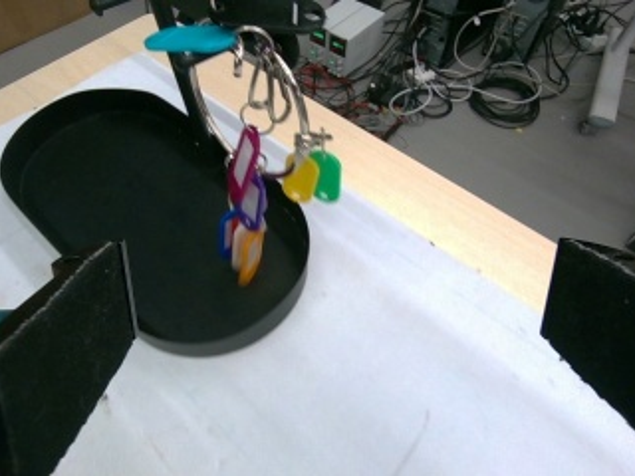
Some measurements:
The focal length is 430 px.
* **depth at the teal tag near (187, 36):** 181 mm
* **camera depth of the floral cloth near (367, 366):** can't see any floral cloth
